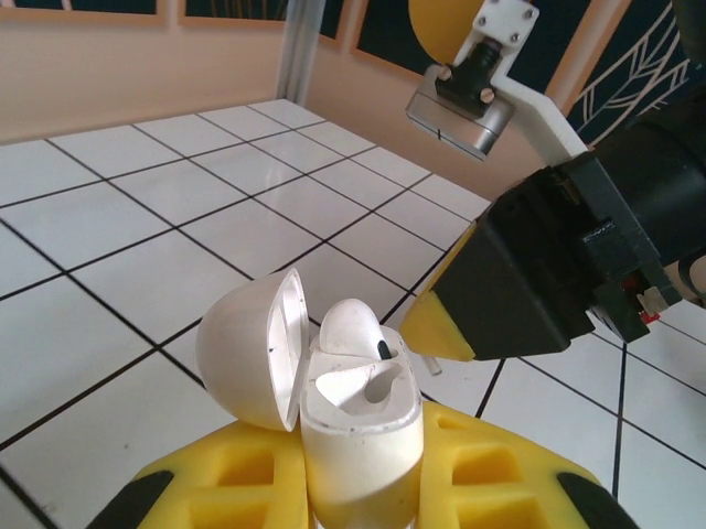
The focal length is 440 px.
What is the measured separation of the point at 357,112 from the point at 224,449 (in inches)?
29.85

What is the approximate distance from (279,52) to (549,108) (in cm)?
68.9

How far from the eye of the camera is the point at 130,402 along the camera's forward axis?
0.835 feet

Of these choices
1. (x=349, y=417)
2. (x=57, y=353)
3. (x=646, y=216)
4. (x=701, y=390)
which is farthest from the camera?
(x=701, y=390)

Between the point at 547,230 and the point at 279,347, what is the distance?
13.5 cm

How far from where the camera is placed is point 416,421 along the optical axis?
6.6cm

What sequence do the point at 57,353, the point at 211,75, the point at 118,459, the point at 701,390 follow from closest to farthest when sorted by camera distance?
1. the point at 118,459
2. the point at 57,353
3. the point at 701,390
4. the point at 211,75

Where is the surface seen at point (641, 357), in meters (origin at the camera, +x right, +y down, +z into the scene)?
(0.287, 0.090, 0.427)

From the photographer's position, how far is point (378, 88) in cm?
72.9

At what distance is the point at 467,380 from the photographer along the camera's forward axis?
0.34 metres

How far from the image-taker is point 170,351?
291mm

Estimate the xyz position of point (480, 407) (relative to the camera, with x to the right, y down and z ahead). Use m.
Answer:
(0.096, 0.104, 0.322)

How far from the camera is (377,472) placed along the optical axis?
63mm

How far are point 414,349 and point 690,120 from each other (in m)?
0.14

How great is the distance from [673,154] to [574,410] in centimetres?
24.9

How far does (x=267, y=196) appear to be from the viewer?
0.48m

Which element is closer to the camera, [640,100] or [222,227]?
[222,227]

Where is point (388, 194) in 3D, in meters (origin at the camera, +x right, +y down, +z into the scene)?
(0.049, -0.094, 0.564)

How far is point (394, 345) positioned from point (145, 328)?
0.26m

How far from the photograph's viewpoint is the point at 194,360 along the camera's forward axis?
29.0 cm

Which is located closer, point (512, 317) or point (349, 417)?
point (349, 417)

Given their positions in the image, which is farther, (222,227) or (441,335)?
(222,227)

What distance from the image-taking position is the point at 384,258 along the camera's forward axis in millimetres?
445
